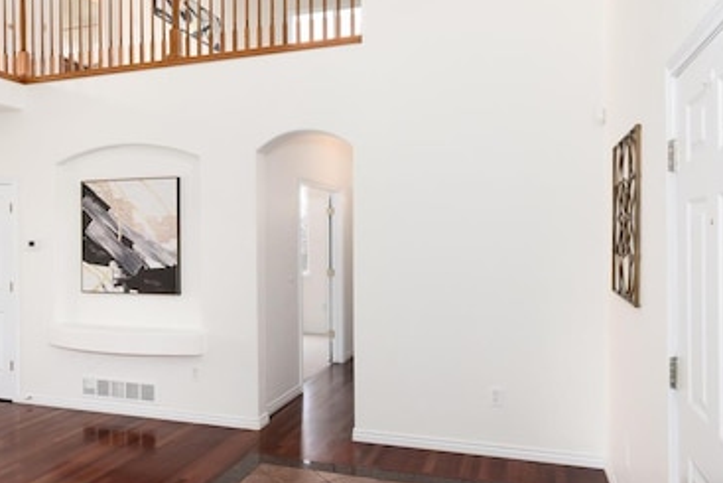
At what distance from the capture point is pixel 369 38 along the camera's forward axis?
4.82 m

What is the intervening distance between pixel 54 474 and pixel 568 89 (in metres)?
4.37

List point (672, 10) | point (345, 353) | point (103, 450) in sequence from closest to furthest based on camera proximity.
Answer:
1. point (672, 10)
2. point (103, 450)
3. point (345, 353)

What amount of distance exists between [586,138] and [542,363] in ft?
5.14

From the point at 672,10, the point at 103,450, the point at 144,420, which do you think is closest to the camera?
the point at 672,10

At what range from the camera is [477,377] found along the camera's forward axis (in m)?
4.66

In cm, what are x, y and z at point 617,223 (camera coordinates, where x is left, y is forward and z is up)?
(-140, 373, 10)

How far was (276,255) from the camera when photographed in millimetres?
5662

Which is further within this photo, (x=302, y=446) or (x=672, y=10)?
(x=302, y=446)

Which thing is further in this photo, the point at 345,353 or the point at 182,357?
the point at 345,353

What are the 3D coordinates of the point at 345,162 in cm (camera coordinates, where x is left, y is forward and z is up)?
(25, 823, 103)

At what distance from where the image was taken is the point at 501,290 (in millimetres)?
4605

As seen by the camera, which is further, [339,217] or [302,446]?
[339,217]

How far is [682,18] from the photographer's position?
2297 mm

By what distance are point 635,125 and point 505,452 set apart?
2.50 meters

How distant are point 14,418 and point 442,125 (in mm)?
4393

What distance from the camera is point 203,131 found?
5.20 meters

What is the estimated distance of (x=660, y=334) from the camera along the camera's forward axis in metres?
2.66

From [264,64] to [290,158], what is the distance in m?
1.19

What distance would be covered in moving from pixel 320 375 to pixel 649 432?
461 cm

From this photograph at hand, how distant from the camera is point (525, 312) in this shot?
4.58 metres

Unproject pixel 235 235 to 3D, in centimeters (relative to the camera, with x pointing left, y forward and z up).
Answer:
(108, 516, 5)

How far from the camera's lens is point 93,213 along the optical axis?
553 centimetres
